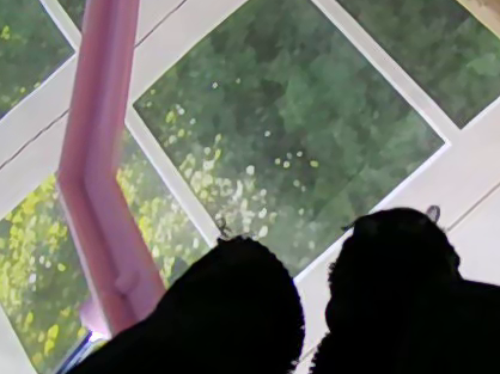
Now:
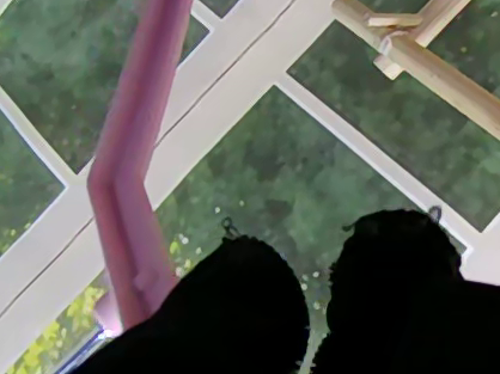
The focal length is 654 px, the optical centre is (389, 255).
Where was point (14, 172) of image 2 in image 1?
[29, 33]
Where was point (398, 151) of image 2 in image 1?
[392, 44]
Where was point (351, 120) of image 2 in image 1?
[351, 10]
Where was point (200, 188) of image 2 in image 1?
[200, 63]
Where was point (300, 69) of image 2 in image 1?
out of view
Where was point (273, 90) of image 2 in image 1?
out of view
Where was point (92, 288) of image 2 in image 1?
hidden
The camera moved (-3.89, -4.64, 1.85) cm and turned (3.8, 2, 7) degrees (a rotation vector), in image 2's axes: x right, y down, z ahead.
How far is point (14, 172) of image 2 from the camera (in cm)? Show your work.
Same point in image 1: (29, 33)
Lens distortion: small
Corrected for the turn = (29, 33) rotated by (-3.8, -2, -7) degrees = (-16, 123)
Disparity in y = 123 - 172 = -49 px
Pixels from centre = 123 - 255 = -132 px
Depth = (focal length · move down - pixels from centre · move ahead) / disparity = (654 · (-4.64) - (-132) · 1.85) / (-49) = (-3034.56 - (-244.2)) / (-49) = -2790.36 / (-49) = 56.9 cm
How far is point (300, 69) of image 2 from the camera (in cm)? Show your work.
Same point in image 1: out of view, so can't triangulate
Depth by eye ≈ 52.3 cm
